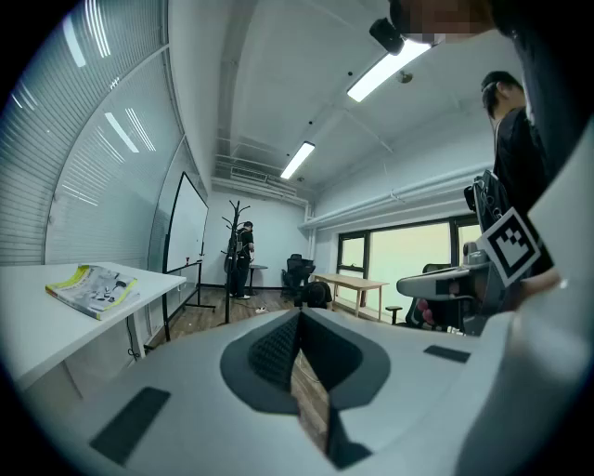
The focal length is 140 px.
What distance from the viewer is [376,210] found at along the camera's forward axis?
2.121 m

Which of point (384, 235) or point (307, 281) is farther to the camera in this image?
point (307, 281)

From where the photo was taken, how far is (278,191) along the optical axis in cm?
352.3

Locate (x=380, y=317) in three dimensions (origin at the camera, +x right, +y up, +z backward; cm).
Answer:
(145.7, -138.4, -201.5)

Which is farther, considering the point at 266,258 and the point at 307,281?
the point at 266,258

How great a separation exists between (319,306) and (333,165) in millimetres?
2858

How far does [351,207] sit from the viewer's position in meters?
2.266

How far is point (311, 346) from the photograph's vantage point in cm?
8.7

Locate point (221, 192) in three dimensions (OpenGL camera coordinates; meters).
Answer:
(-1.959, 1.163, -3.294)

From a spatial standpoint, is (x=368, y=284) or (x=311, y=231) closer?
(x=368, y=284)

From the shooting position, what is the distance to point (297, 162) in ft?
7.571

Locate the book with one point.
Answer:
[94, 288]

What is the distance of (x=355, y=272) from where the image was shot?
9.461 ft

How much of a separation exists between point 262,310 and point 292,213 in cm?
275.4

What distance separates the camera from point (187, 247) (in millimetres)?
1314

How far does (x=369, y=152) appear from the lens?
7.577 feet

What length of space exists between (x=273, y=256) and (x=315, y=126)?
10.234ft

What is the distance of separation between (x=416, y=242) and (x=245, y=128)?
3.633 meters
